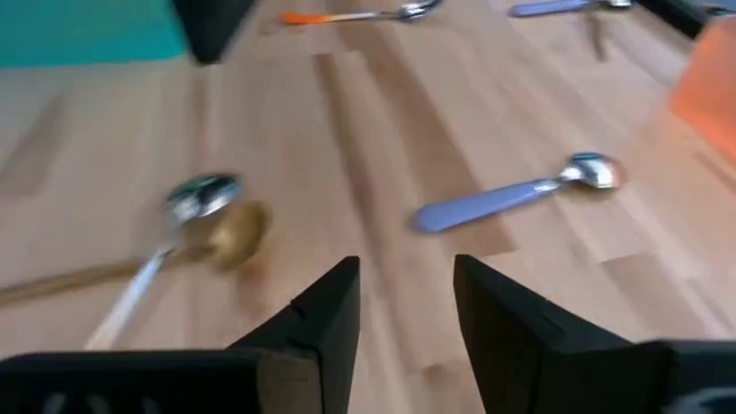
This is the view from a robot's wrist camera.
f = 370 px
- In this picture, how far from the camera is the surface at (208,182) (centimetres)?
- Close to 22.6 centimetres.
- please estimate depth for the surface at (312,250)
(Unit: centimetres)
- That's 21.1 centimetres.
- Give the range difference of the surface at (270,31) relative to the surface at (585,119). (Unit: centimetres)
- It's 5.3 centimetres deeper.
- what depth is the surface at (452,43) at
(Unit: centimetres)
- 36.4 centimetres, roughly.
